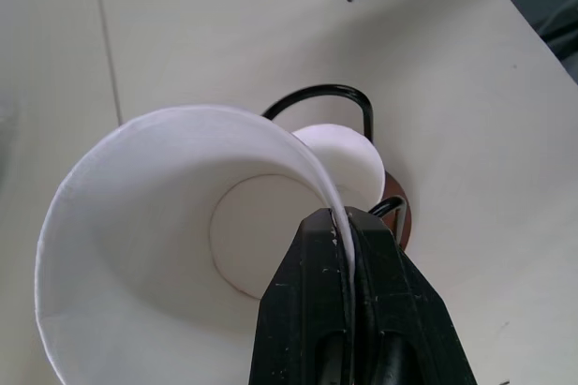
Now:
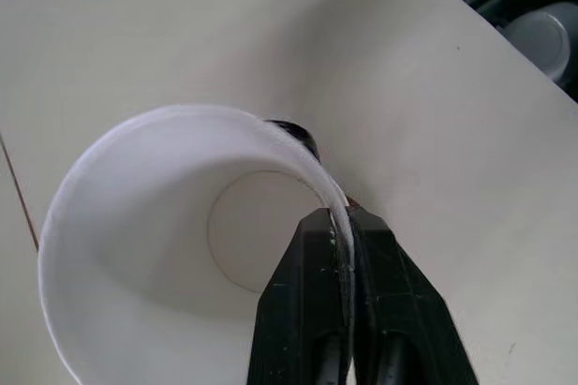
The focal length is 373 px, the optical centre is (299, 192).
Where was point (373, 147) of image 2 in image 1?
[418, 137]
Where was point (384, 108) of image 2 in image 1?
[435, 106]
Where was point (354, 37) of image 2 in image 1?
[421, 42]
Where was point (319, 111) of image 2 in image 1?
[378, 99]
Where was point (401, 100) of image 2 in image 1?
[451, 102]
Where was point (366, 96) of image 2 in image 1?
[421, 94]
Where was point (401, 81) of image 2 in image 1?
[455, 85]
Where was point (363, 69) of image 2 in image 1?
[423, 70]
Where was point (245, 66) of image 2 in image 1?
[322, 52]
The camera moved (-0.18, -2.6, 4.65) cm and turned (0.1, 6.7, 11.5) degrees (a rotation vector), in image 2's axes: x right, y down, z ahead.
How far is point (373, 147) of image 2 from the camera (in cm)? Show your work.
Same point in image 1: (418, 137)
Lens distortion: small
Corrected for the turn = (418, 137) rotated by (-0.1, -6.7, -11.5) degrees = (359, 121)
Parallax in y = 121 - 147 = -26 px
Pixels from centre = 121 - 192 = -71 px
Depth = (focal length * move down - pixels from centre * move ahead) / parallax = (373 * (-2.6) - (-71) * 4.65) / (-26) = (-969.8 - (-330.15)) / (-26) = -639.65 / (-26) = 24.6 cm
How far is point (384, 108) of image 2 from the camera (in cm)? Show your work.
Same point in image 1: (435, 106)
Lens distortion: small
Corrected for the turn = (435, 106) rotated by (-0.1, -6.7, -11.5) degrees = (369, 89)
Parallax in y = 89 - 108 = -19 px
Pixels from centre = 89 - 192 = -103 px
Depth = (focal length * move down - pixels from centre * move ahead) / parallax = (373 * (-2.6) - (-103) * 4.65) / (-19) = (-969.8 - (-478.95)) / (-19) = -490.85 / (-19) = 25.8 cm
